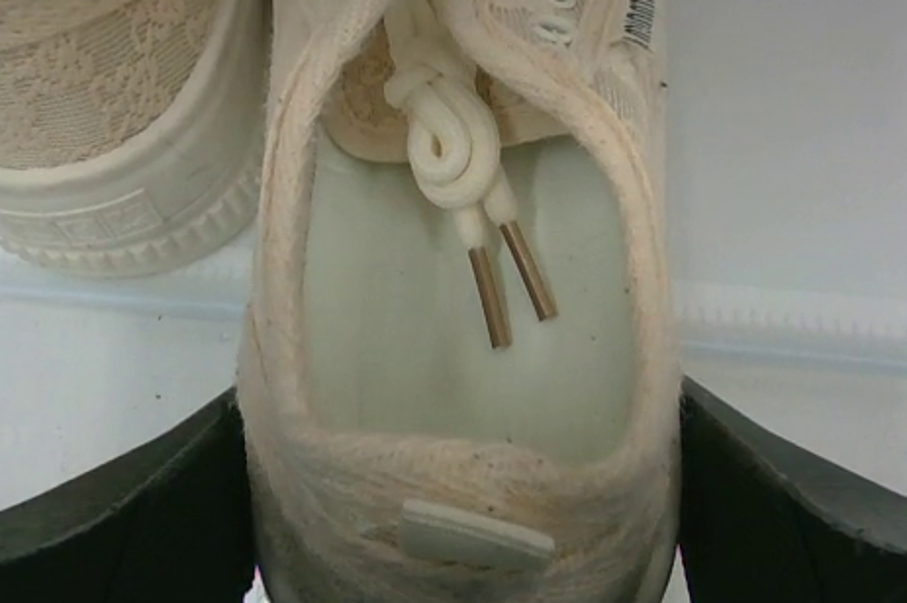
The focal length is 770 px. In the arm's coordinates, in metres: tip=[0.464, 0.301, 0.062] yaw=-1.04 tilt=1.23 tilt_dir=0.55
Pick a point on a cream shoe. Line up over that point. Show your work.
Cream shoe: at (453, 304)
Spot straight below the gripper: (468, 392)
Gap right in the picture ≈ -0.003 m
Gap up in the picture ≈ 0.017 m
Picture right, in the arm's axes = (cos(yaw), sin(yaw)) = (cos(-1.04), sin(-1.04)) = (0.506, -0.862)
Picture up, in the arm's axes = (-sin(yaw), cos(yaw)) = (0.862, 0.506)
Move = gap right × picture right + gap up × picture up = -0.003 × (0.506, -0.862) + 0.017 × (0.862, 0.506) = (0.013, 0.011) m
Goal = tip + move = (0.464, 0.301) + (0.013, 0.011) = (0.477, 0.312) m
Distance to move = √(0.013² + 0.011²) = 0.017 m
Lined up before moving (within 0.02 m)? 0.017 < 0.02, so yes
